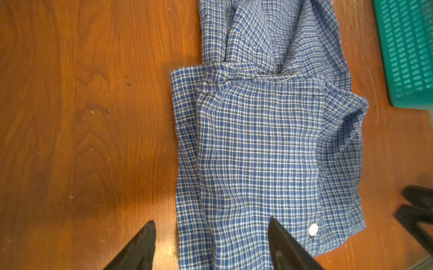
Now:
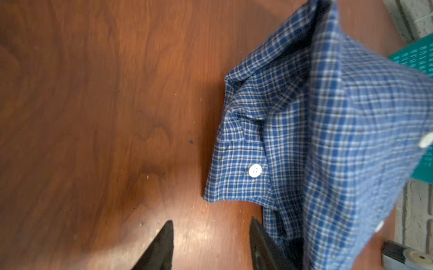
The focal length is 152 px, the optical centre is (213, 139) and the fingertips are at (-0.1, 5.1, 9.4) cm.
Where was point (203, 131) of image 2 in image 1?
[139, 75]
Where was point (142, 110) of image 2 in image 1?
[81, 62]
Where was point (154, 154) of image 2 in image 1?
[96, 95]
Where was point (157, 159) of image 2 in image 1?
[99, 99]
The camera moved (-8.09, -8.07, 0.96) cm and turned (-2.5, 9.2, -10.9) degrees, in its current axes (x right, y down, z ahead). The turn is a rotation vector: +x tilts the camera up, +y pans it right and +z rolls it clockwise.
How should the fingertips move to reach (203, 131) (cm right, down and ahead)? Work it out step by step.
Match in image 1: (139, 75)
Lens distortion: small
Corrected for the turn = (139, 75) rotated by (2.5, -9.2, 10.9) degrees = (120, 44)
Shift in y = 44 - 131 = -87 px
Pixels from centre = 44 - 139 = -95 px
Depth = (focal length * move down - pixels from centre * move ahead) / shift = (152 * (-8.07) - (-95) * 0.96) / (-87) = (-1226.64 - (-91.2)) / (-87) = -1135.44 / (-87) = 13.1 cm
Right of the camera = (x - centre x) * depth / focal length = (203 - 213) * 13.1 / 152 = -0.9 cm
Down from the camera = (y - centre y) * depth / focal length = (131 - 139) * 13.1 / 152 = -0.7 cm
From the fingertips = (right, down, depth) - fingertips = (-0.9, -0.7, 13.1) - (-0.1, 5.1, 9.4) = (-0.8, -5.8, 3.7) cm
Between the fingers? no
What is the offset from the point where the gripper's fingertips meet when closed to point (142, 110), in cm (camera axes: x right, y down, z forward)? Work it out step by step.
Match in image 1: (81, 62)
Lens distortion: small
Corrected for the turn = (81, 62) rotated by (2.5, -9.2, 10.9) degrees = (48, 8)
Shift in y = 8 - 110 = -102 px
Pixels from centre = 8 - 139 = -131 px
Depth = (focal length * move down - pixels from centre * move ahead) / shift = (152 * (-8.07) - (-131) * 0.96) / (-102) = (-1226.64 - (-125.76)) / (-102) = -1100.88 / (-102) = 10.8 cm
Right of the camera ≈ -5.1 cm
Down from the camera ≈ -1.9 cm
From the fingertips = (right, down, depth) - fingertips = (-5.1, -1.9, 10.8) - (-0.1, 5.1, 9.4) = (-5.0, -7.0, 1.4) cm
Between the fingers? no
